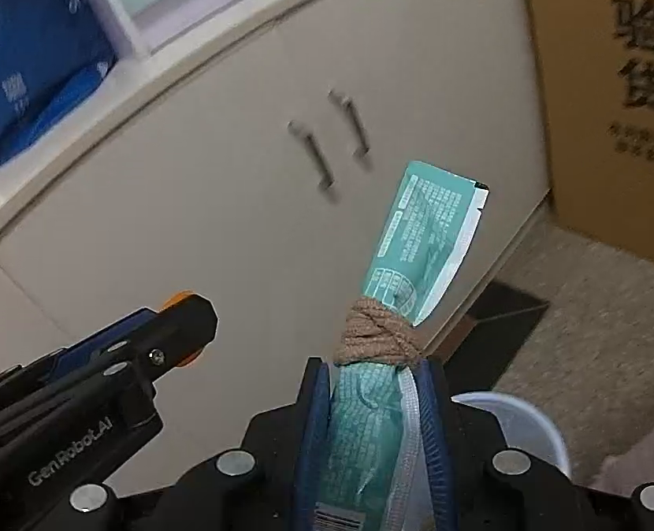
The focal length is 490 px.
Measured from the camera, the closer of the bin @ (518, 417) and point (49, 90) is point (49, 90).
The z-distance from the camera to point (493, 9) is 71 cm.
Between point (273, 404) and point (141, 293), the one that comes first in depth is point (141, 293).
